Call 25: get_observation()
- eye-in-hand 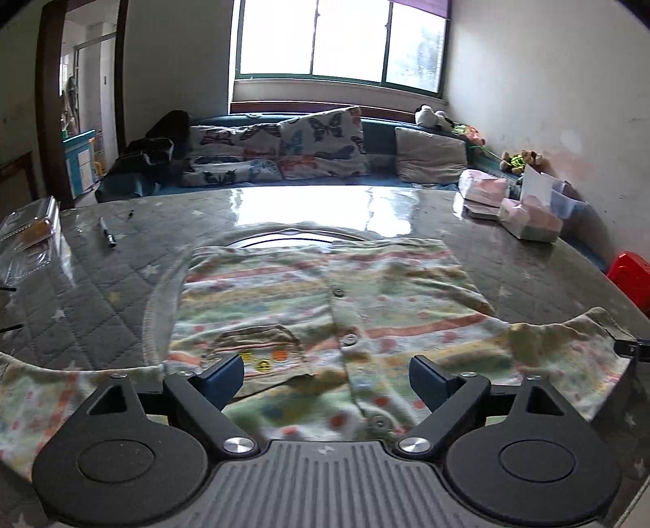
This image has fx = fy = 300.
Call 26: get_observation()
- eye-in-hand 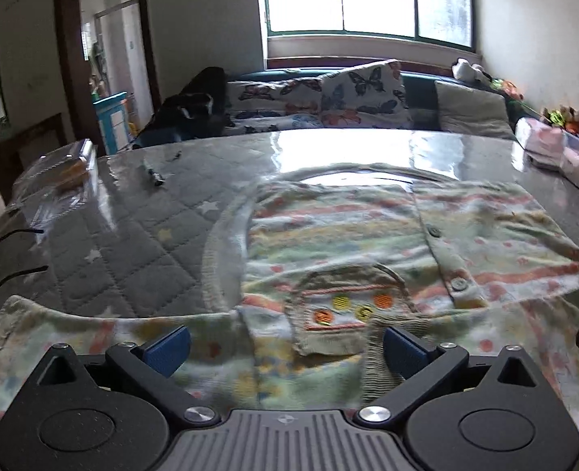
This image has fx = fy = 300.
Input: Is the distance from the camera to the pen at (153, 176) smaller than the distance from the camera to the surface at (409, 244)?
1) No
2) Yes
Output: 1) No
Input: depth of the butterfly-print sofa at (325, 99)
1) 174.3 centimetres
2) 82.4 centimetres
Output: 1) 174.3 centimetres
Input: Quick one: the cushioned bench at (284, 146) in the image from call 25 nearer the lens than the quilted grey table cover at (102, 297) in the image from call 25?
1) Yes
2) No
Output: 2) No
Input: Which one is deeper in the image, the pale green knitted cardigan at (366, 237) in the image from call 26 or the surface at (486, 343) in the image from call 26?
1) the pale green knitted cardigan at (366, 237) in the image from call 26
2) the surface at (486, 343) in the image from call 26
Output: 1) the pale green knitted cardigan at (366, 237) in the image from call 26
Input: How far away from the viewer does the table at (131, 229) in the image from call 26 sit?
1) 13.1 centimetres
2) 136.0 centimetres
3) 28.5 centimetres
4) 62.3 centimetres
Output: 3) 28.5 centimetres
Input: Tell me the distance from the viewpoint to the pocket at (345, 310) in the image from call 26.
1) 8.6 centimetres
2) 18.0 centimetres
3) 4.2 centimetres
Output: 2) 18.0 centimetres
